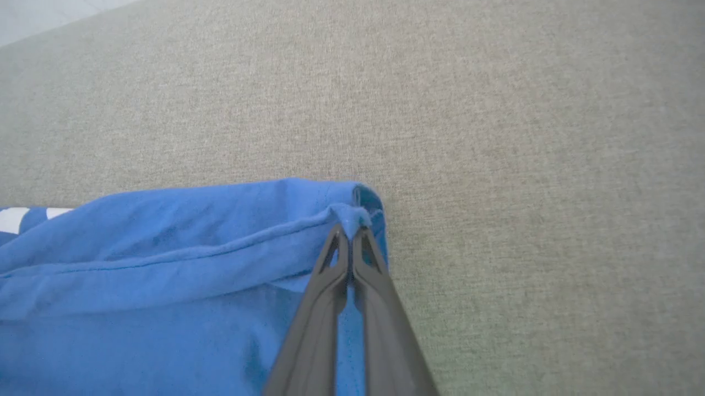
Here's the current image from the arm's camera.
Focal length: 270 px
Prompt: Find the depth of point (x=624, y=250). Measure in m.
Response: 0.126 m

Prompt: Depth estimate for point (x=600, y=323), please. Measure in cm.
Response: 11.9 cm

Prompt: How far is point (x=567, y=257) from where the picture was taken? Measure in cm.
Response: 12.8 cm

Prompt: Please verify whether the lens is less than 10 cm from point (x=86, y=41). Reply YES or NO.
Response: NO

